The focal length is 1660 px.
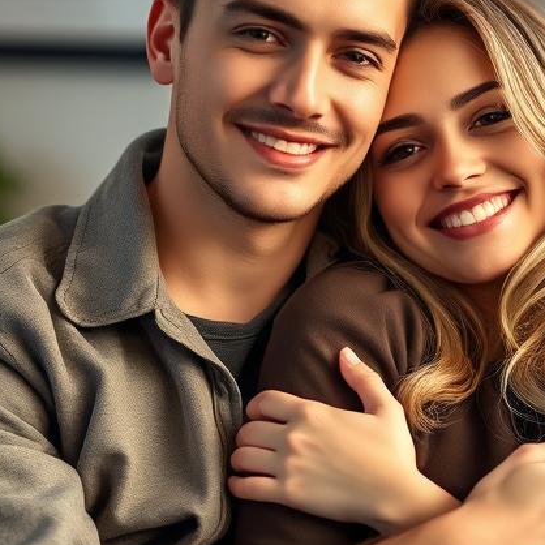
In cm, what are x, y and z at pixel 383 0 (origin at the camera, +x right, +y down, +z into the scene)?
(11, -28, 169)

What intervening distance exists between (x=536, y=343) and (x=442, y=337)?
9cm

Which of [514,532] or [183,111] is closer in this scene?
[514,532]

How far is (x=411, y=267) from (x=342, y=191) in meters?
0.14

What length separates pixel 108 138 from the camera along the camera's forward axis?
4.42m

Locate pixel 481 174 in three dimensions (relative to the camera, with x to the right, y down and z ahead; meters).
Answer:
(0.21, -0.10, 1.68)

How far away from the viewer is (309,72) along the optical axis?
1647 mm

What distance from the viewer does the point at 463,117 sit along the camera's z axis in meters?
1.70

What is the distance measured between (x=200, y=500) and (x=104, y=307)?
206 mm

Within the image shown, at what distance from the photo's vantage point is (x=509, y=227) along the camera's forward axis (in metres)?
1.69

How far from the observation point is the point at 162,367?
163 centimetres

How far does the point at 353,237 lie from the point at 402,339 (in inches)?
8.0

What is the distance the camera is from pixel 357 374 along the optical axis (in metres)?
1.56

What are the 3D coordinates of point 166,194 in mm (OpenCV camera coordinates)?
(-111, -81, 1753)

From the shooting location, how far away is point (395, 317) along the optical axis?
64.3 inches

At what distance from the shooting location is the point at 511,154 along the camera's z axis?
1.70 metres

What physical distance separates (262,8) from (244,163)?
15 cm

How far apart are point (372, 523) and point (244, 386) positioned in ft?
0.85

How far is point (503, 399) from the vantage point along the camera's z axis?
1.60 m
